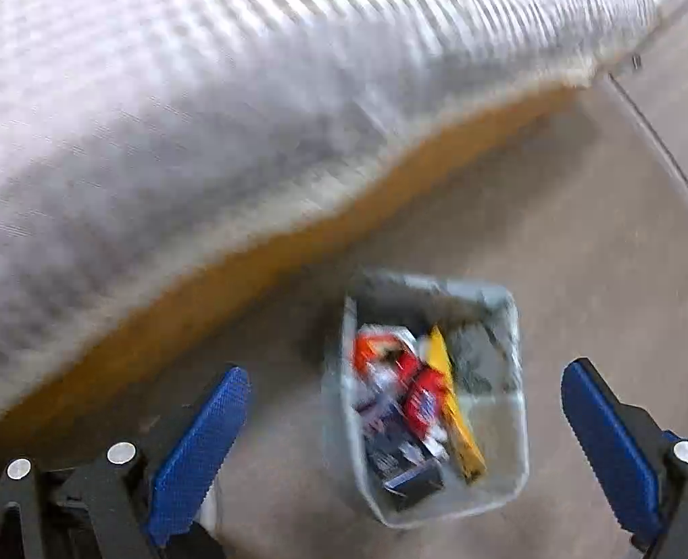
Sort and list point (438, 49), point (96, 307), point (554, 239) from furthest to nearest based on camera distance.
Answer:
point (554, 239)
point (438, 49)
point (96, 307)

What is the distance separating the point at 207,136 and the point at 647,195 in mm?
1236

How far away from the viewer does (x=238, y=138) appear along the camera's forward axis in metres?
0.173

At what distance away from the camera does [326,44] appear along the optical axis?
0.579ft

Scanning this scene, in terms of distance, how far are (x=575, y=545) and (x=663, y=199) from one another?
3.339 feet

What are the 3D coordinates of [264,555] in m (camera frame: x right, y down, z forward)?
(-0.124, 0.382, 0.479)

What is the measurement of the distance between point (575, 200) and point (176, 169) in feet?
3.026

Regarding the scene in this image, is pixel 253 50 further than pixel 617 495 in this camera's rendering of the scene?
Yes

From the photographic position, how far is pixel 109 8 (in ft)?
0.451

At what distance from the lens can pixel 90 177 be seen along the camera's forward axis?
13.5cm

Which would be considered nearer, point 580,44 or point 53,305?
point 53,305

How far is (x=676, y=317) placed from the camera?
83.5 cm

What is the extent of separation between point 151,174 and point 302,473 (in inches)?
19.17

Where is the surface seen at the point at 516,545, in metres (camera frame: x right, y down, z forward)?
(0.273, 0.464, 0.562)

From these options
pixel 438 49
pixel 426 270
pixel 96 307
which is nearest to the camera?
pixel 96 307

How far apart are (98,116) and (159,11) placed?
6.0cm

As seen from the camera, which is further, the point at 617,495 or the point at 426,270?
the point at 426,270

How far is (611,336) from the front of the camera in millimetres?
751

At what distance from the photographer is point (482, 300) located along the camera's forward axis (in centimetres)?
46.6

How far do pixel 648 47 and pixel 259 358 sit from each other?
53.31 inches

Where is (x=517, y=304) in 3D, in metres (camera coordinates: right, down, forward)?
(0.313, 0.048, 0.709)

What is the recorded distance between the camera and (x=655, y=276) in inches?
33.66

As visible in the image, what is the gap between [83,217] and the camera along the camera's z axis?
14.1cm
